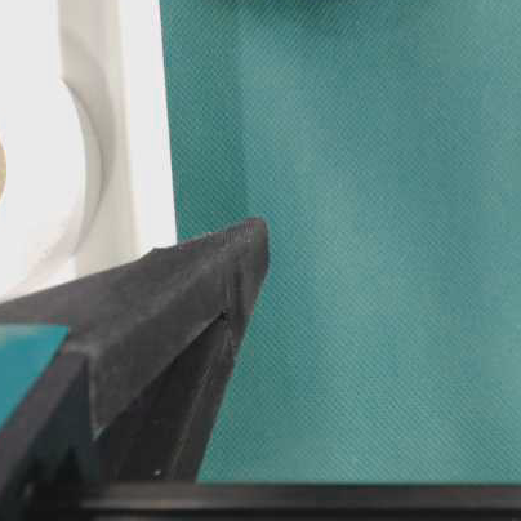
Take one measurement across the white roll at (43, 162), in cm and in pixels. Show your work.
Actual size ≈ 5.7 cm
Edge pixels: (43, 81), (43, 280)
Size in pixels = 280 − 81 = 199 px
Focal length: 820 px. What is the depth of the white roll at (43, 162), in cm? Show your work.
Depth = focal length × actual size ÷ size in pixels = 820 × 5.7 ÷ 199 = 23.5 cm
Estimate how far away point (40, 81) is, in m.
0.237
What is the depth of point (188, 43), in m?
0.245
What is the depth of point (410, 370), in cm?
24.2
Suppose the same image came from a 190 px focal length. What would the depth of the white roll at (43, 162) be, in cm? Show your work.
Depth = focal length × actual size ÷ size in pixels = 190 × 5.7 ÷ 199 = 5.4 cm
